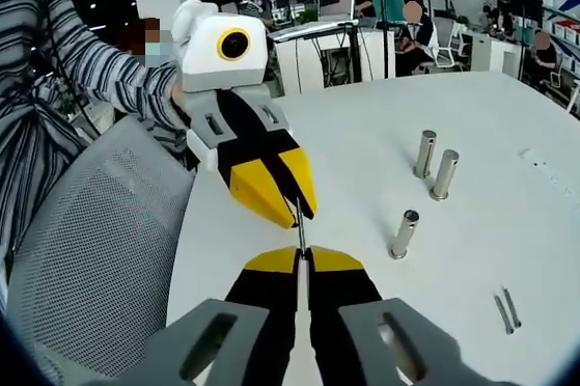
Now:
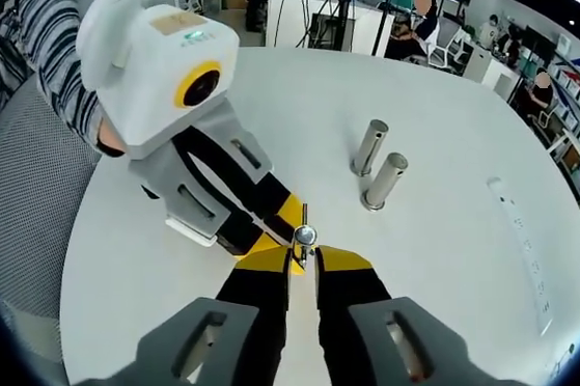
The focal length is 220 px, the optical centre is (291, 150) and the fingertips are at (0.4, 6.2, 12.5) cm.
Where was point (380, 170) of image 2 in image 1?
[439, 166]
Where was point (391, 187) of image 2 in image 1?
[451, 175]
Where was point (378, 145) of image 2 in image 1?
[432, 150]
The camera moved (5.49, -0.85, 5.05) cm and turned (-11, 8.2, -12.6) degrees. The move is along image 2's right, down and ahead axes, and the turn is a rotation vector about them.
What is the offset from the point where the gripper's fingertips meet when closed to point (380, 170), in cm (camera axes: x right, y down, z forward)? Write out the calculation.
Match in image 1: (439, 166)
Lens distortion: too large to triangulate
Depth by eye ≈ 18.3 cm
Right of the camera ≈ 7.8 cm
Down from the camera ≈ 1.8 cm
From the fingertips = (right, down, depth) − fingertips = (7.8, 1.8, 18.3) − (0.4, 6.2, 12.5) = (7.4, -4.4, 5.8) cm
Would closing now pinch that exact spot? no
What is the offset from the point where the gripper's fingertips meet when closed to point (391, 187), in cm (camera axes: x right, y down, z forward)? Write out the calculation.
Match in image 1: (451, 175)
Lens distortion: too large to triangulate
Depth by eye ≈ 18.1 cm
Right of the camera ≈ 8.9 cm
Down from the camera ≈ 3.3 cm
From the fingertips = (right, down, depth) − fingertips = (8.9, 3.3, 18.1) − (0.4, 6.2, 12.5) = (8.5, -2.9, 5.6) cm
Would closing now pinch that exact spot? no
